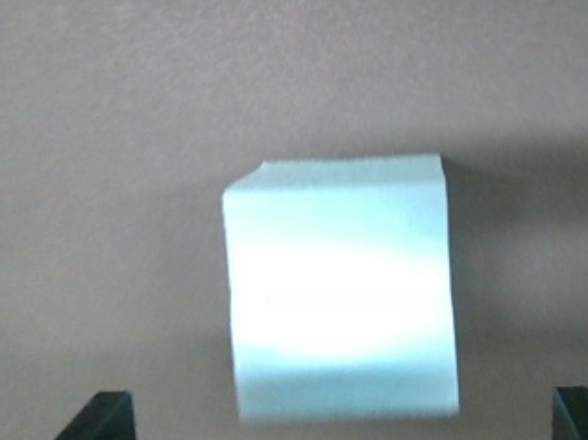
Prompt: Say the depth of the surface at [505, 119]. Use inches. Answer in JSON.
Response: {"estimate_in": 8.8}

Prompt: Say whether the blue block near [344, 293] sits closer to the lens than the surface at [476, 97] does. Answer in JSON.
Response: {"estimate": true}

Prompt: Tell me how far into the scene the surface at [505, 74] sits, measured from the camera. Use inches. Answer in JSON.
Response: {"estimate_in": 8.7}

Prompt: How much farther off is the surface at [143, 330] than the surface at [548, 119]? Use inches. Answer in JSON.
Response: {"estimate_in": 1.3}

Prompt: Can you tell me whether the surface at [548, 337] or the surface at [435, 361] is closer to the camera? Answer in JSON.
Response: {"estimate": "surface at [435, 361]"}

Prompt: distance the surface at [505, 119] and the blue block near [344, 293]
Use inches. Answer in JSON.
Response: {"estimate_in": 3.5}

